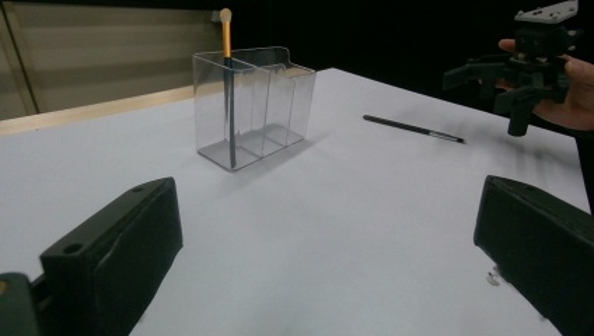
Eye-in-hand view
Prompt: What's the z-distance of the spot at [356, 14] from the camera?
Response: The camera is 1.262 meters from the spot at [356, 14].

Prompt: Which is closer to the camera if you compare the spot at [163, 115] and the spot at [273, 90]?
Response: It looks like the spot at [273, 90] is nearer.

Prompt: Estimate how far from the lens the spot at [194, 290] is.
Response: That's 0.183 meters.

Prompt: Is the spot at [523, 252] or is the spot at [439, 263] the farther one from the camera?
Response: It's the spot at [439, 263].

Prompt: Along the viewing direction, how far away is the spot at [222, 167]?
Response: Depth: 0.304 meters.

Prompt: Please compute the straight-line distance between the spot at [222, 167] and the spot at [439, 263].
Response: It's about 0.211 meters.

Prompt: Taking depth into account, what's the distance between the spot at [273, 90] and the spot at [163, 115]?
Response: About 0.177 meters, straight-line.

